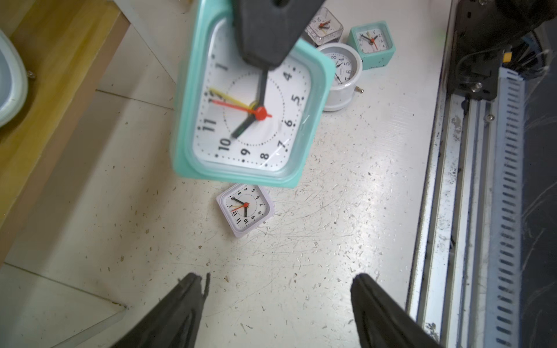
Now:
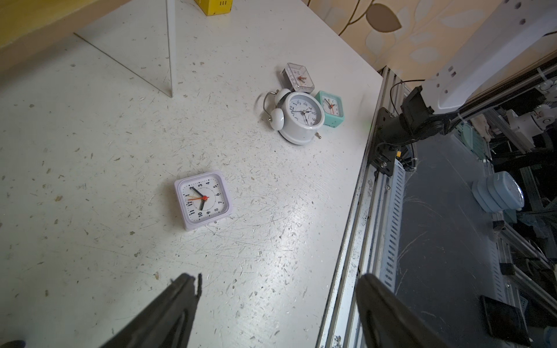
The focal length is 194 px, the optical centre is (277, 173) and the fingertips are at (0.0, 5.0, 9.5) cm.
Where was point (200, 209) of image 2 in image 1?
[244, 216]
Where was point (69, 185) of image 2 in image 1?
[150, 219]
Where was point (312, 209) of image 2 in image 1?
[371, 182]
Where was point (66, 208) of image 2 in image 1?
[153, 237]
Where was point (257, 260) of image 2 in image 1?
[314, 251]
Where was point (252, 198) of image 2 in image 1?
[295, 188]
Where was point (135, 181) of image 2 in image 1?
[191, 203]
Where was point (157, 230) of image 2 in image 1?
[217, 240]
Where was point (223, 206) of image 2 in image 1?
[265, 208]
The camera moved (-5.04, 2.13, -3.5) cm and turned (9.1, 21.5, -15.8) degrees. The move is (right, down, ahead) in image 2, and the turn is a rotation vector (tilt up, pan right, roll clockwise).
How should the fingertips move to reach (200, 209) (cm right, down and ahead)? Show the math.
In image 1: (244, 216)
Lens distortion: small
Corrected for the turn = (244, 216) rotated by (-9.1, -21.5, 15.8) degrees = (138, 235)
Shift in x = 138 − 200 = -62 px
Pixels from centre = 138 − 277 = -139 px
Depth = (focal length × move right − pixels from centre × move ahead) / shift = (194 × (-5.04) − (-139) × (-3.5)) / (-62) = (-977.76 − 486.5) / (-62) = -1464.26 / (-62) = 23.6 cm
Right of the camera ≈ -9.4 cm
Down from the camera ≈ 4.0 cm
Offset = (right, down, depth) − fingertips = (-9.4, 4.0, 23.6) − (0.0, 5.0, 9.5) = (-9.4, -1.0, 14.1) cm
If I closed now, would that point be between the fingertips? no
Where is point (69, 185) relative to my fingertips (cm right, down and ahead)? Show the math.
In image 1: (150, 219)
Lens distortion: small
Corrected for the turn = (150, 219) rotated by (-9.1, -21.5, 15.8) degrees = (-29, 213)
Shift in x = -29 − 69 = -98 px
Pixels from centre = -29 − 277 = -306 px
Depth = (focal length × move right − pixels from centre × move ahead) / shift = (194 × (-5.04) − (-306) × (-3.5)) / (-98) = (-977.76 − 1071) / (-98) = -2048.76 / (-98) = 20.9 cm
Right of the camera = (x − centre x) × depth / focal length = (69 − 277) × 20.9 / 194 = -22.4 cm
Down from the camera = (y − centre y) × depth / focal length = (185 − 173) × 20.9 / 194 = 1.3 cm
Offset = (right, down, depth) − fingertips = (-22.4, 1.3, 20.9) − (0.0, 5.0, 9.5) = (-22.4, -3.7, 11.4) cm
If I closed now, would that point be between the fingertips? no
